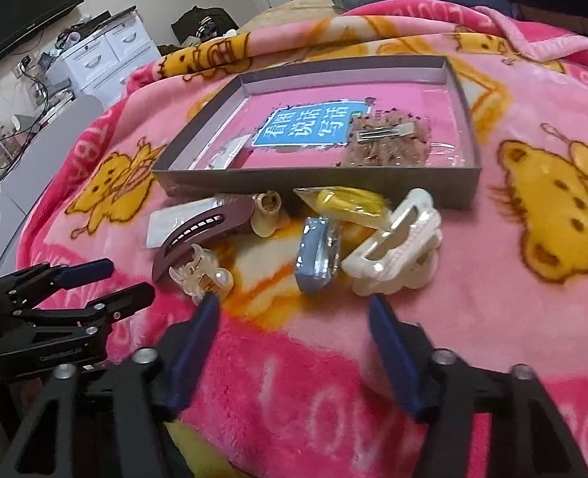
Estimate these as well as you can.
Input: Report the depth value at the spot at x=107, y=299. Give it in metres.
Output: 0.161
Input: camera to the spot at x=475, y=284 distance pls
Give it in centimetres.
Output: 15.5
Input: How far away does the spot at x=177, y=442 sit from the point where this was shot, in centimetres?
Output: 15.3
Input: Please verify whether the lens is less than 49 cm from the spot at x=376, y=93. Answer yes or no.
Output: Yes.
